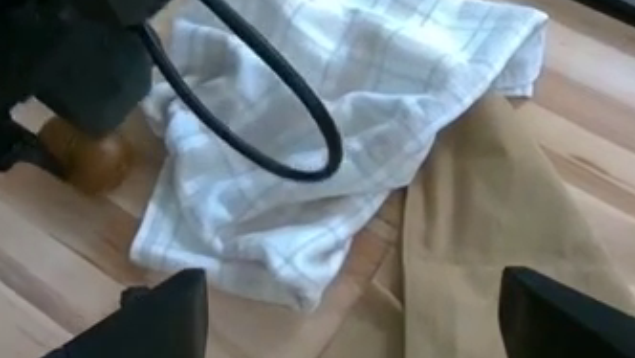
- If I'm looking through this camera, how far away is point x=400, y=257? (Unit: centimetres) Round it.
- It's 41 cm away.
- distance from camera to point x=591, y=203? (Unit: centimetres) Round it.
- Approximately 42 cm.
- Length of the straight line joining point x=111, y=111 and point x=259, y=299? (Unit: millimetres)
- Estimated: 164 mm.
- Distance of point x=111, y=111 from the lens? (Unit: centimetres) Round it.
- 31 cm from the camera.
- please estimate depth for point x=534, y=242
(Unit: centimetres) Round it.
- I'd estimate 41 cm.
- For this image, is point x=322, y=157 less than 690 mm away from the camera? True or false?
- True.
